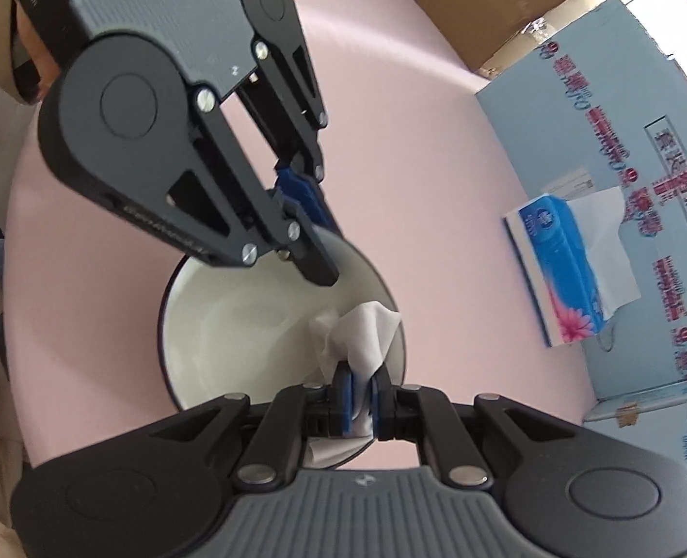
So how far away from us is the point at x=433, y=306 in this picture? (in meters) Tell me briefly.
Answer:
The camera is 0.269 meters from the point at x=433, y=306.
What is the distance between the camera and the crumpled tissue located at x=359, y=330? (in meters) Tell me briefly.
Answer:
Its depth is about 0.131 meters.
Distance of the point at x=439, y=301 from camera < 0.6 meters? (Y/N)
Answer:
Y.
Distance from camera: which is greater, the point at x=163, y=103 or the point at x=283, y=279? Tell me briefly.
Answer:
The point at x=283, y=279, I'd say.
